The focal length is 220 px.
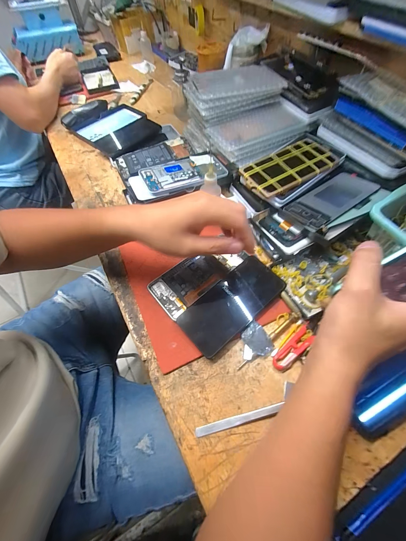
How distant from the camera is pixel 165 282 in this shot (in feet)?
1.11

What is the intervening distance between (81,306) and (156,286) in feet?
0.87

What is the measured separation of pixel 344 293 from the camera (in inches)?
7.81

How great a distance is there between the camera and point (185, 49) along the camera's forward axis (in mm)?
764

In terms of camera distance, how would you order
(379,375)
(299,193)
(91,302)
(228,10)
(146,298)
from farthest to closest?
(228,10) > (91,302) > (299,193) > (146,298) > (379,375)

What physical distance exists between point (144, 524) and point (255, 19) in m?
1.32

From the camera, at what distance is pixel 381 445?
24.1 cm

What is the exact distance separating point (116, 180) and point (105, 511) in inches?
22.40

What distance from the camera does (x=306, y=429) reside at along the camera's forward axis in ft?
0.60

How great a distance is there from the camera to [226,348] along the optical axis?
299 millimetres

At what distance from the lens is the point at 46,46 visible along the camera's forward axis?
0.82 meters

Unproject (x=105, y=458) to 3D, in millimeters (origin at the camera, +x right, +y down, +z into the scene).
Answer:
(-147, 283, 336)

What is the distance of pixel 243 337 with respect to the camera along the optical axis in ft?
0.98

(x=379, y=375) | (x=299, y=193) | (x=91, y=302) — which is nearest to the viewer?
(x=379, y=375)

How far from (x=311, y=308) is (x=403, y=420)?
0.15 metres

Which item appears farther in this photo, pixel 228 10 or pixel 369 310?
pixel 228 10

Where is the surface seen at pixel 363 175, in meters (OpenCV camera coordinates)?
(0.277, -0.164, 0.385)

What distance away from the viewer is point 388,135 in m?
0.34

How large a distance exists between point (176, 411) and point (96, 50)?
1.17 m

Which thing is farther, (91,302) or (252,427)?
(91,302)

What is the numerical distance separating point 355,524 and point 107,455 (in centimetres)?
31.8

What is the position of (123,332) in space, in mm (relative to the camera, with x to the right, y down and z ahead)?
(-205, 160, 576)

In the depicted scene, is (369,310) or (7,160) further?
(7,160)
